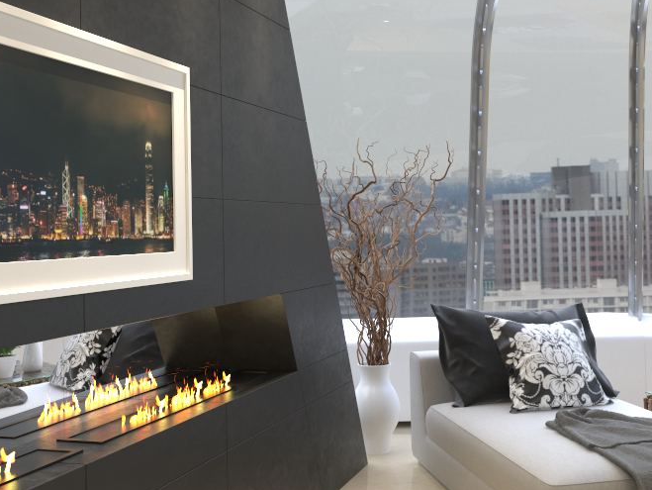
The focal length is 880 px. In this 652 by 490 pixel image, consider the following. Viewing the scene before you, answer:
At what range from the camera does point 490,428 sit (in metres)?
4.45

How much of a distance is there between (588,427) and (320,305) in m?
1.50

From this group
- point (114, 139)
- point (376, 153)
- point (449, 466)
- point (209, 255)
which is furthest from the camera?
point (376, 153)

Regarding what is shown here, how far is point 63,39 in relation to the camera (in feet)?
8.63

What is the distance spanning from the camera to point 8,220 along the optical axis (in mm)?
2414

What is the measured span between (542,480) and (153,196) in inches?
76.8

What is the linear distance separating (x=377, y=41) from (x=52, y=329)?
4.20m

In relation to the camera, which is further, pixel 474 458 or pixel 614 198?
pixel 614 198

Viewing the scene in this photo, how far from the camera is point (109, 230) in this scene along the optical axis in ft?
9.39

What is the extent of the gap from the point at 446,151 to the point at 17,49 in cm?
445

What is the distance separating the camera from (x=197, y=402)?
367 centimetres

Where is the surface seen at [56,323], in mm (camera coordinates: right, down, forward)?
(-786, 227, 2623)

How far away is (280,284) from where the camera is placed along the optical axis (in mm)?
4224

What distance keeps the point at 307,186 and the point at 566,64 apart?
2.75 metres

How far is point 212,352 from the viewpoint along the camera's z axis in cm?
437

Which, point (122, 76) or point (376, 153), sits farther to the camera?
point (376, 153)

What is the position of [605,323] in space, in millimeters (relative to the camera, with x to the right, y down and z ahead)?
(2131, 595, 6624)

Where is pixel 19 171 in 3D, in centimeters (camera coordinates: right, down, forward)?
(-84, -20, 245)

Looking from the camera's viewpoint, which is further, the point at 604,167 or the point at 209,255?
the point at 604,167

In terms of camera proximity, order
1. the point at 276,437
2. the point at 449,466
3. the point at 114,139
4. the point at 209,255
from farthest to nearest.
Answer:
the point at 449,466, the point at 276,437, the point at 209,255, the point at 114,139

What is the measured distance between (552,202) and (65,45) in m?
4.75

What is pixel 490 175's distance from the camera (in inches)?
259

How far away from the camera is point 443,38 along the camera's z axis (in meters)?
6.25
